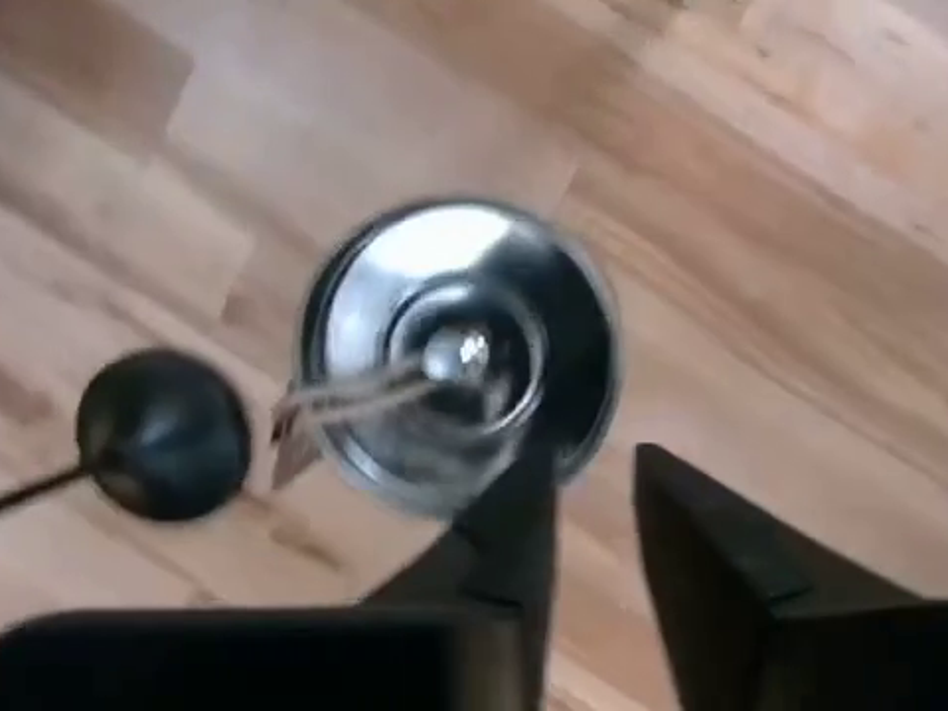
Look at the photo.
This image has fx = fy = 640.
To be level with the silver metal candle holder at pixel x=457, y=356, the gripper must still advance 5.0 cm.
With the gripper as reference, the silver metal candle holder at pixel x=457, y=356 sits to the left.
